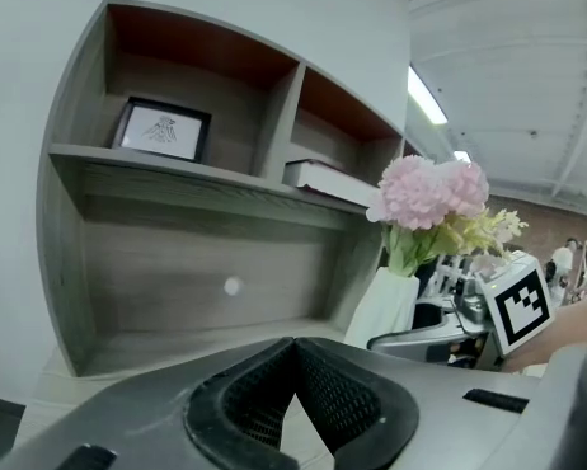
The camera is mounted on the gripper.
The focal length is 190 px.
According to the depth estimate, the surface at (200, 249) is 0.361 m from the camera.
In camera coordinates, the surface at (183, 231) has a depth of 0.336 m.
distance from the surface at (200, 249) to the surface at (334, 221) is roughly 0.348 m
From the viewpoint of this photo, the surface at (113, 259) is 0.270 m away.
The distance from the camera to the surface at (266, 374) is 0.078 m.
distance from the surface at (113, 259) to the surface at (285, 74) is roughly 0.455 m
